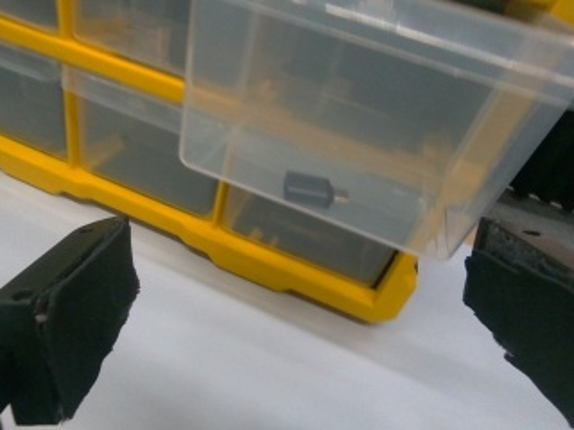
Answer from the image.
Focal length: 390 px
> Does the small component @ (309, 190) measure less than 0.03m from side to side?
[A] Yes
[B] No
A
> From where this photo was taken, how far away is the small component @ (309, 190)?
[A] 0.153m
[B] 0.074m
A
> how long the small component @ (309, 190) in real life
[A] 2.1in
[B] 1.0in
B
